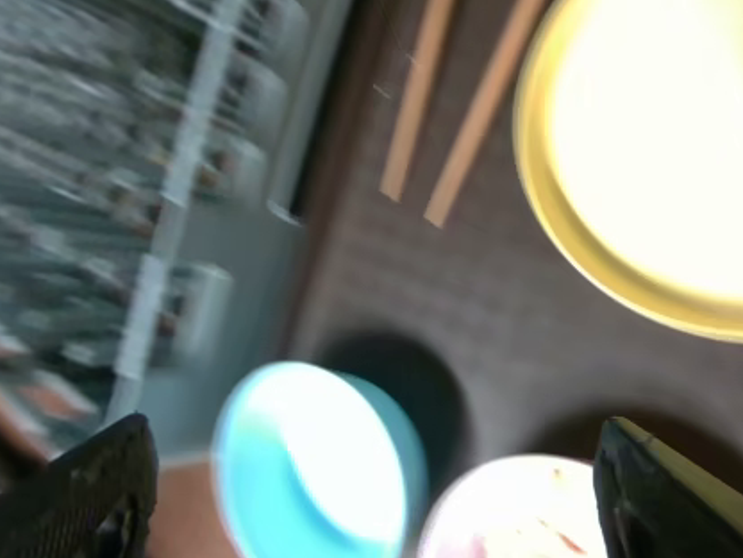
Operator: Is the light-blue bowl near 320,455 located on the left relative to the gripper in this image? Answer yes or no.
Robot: Yes
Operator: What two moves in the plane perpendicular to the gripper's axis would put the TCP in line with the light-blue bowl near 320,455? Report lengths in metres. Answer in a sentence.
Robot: The alignment correction needed for the light-blue bowl near 320,455 in gripper coordinates is 0.029m to the left and 0.179m down.
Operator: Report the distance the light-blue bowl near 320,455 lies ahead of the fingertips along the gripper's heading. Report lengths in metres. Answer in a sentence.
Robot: The approach depth from the fingertips to the light-blue bowl near 320,455 is about 0.191m.
